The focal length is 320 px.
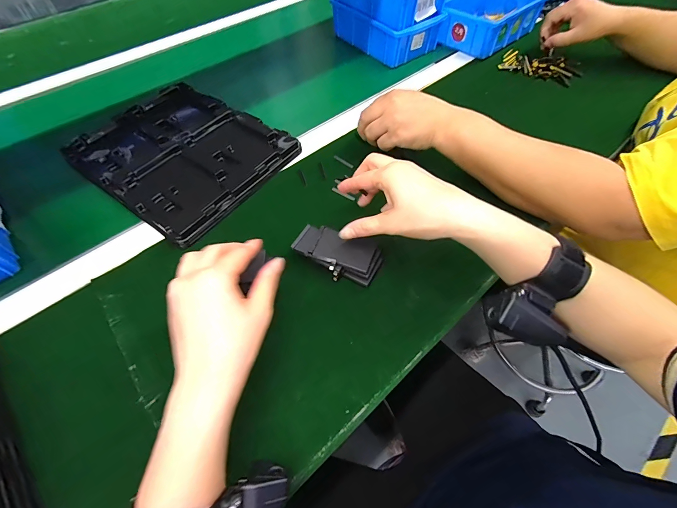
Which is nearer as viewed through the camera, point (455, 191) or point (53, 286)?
point (455, 191)

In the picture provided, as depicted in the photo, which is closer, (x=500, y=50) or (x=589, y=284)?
(x=589, y=284)

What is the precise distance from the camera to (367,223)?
0.306 metres

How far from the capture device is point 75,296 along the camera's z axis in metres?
0.338

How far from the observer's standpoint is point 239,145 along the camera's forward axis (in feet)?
1.484

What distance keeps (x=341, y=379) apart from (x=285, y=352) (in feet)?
0.193

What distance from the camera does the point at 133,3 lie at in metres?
0.784

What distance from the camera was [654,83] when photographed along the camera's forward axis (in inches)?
23.64

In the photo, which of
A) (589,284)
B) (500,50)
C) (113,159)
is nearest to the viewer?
(589,284)

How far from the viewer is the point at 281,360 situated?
29.7 cm

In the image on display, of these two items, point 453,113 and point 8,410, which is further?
point 453,113

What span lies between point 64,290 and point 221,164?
23.1 cm

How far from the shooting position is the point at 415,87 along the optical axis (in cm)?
71.9

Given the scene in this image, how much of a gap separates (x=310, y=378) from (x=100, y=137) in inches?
18.60

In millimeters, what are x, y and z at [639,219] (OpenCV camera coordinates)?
(315, -36, 330)

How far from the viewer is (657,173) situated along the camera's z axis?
1.051ft

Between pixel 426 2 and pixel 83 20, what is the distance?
80.0cm

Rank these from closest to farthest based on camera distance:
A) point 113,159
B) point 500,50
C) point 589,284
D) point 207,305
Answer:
1. point 207,305
2. point 589,284
3. point 113,159
4. point 500,50

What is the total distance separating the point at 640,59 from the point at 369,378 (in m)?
0.828

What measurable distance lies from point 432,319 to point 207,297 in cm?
21.7

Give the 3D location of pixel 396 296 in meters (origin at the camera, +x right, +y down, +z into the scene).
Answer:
(0.063, 0.045, 0.338)

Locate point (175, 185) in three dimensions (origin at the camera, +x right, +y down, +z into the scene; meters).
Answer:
(-0.212, -0.089, 0.411)

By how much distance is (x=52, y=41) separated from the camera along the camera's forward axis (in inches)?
27.34
